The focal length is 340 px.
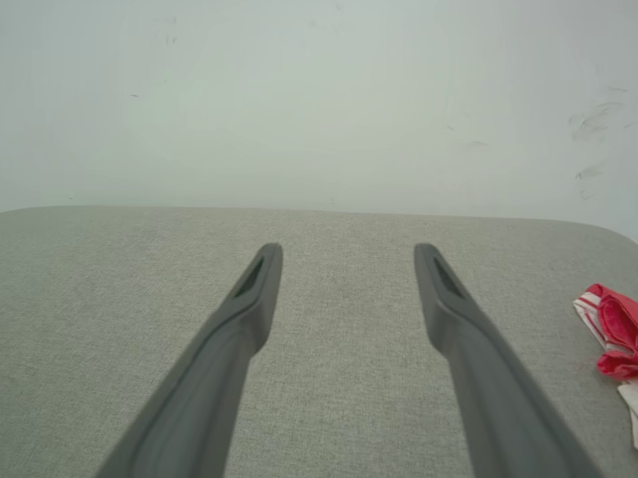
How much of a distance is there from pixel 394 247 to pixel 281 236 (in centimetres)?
15.2

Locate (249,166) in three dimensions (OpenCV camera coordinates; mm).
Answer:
(-142, -151, 701)

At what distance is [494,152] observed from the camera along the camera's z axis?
587 mm

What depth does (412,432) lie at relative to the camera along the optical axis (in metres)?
0.230

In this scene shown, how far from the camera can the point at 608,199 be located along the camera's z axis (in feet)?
1.907

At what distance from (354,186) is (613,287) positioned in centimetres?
45.6

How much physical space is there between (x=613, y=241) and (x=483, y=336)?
0.508 meters

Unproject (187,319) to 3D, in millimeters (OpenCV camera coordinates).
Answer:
(-127, 79, 334)

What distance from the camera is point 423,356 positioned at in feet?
0.906

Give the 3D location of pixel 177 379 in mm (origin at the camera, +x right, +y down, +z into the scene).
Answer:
(-27, 27, 66)

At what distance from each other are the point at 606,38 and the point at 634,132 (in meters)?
0.170

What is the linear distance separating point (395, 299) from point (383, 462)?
150 mm

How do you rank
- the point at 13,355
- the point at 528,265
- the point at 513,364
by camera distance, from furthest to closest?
the point at 528,265 → the point at 13,355 → the point at 513,364

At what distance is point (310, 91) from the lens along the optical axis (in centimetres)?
60.4

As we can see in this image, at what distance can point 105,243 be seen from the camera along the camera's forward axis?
0.480m

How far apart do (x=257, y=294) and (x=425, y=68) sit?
1.927ft

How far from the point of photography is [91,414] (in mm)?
262

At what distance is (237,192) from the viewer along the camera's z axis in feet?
2.415

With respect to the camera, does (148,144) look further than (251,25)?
Yes

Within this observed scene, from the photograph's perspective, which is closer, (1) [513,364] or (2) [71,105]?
(1) [513,364]

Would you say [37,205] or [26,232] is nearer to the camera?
[26,232]

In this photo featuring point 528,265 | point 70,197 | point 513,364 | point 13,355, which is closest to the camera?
point 513,364

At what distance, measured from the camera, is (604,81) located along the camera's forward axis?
49.5cm
